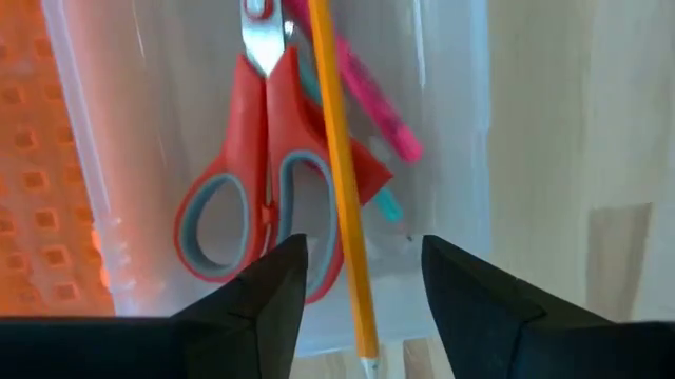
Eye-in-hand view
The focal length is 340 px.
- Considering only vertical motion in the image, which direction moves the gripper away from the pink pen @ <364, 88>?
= down
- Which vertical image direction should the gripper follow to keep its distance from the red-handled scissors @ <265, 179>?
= down
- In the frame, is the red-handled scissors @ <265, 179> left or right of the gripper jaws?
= left
